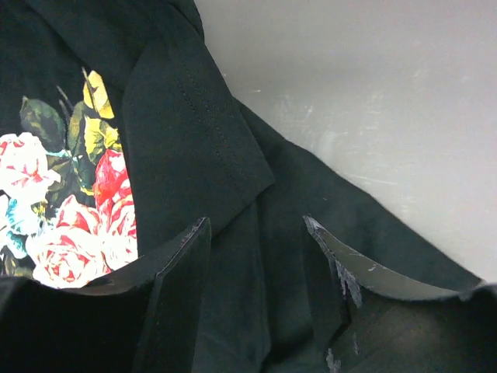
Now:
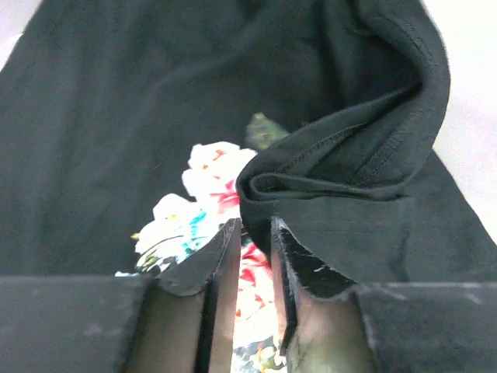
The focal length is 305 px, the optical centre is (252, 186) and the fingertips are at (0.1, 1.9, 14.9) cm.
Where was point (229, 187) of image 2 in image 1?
[25, 172]
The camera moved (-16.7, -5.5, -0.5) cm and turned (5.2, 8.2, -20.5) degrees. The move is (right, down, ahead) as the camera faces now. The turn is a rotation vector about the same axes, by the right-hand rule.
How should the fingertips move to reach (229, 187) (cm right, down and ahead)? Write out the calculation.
In image 1: (25, 172)
Lens distortion: small
With the camera's turn undone = (25, 172) rotated by (-5.2, -8.2, 20.5) degrees = (-29, 103)
Disparity in x = -29 − 229 = -258 px
Pixels from centre = -29 − 252 = -281 px
Depth = (focal length × move right − pixels from centre × move ahead) ÷ disparity = (305 × (-16.7) − (-281) × (-0.5)) ÷ (-258) = (-5093.5 − 140.5) ÷ (-258) = -5234 ÷ (-258) = 20.3 cm
Right of the camera = (x − centre x) × depth ÷ focal length = (229 − 252) × 20.3 ÷ 305 = -1.5 cm
Down from the camera = (y − centre y) × depth ÷ focal length = (187 − 186) × 20.3 ÷ 305 = 0.1 cm
Offset = (right, down, depth) − fingertips = (-1.5, 0.1, 20.3) − (0.1, 1.9, 14.9) = (-1.6, -1.8, 5.4) cm
Is that point where the fingertips would close? no
